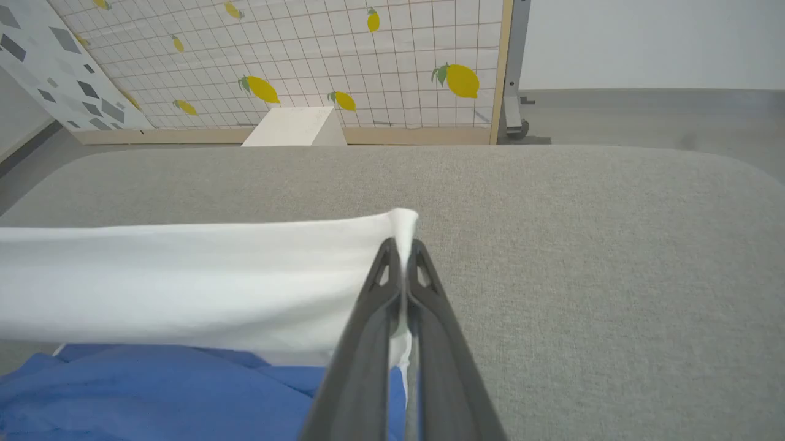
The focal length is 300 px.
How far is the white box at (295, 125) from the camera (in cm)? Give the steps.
Actual size ~ 25.1 cm
Endpoints: (257, 126), (340, 125)
Apparent size = sqrt((340 - 257)**2 + (126 - 125)**2) = 83 px
Depth = focal length * actual size / apparent size = 300 * 25.1 / 83 = 90.7 cm
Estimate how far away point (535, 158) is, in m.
0.335
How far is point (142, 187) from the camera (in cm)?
40.5
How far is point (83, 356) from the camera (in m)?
0.219
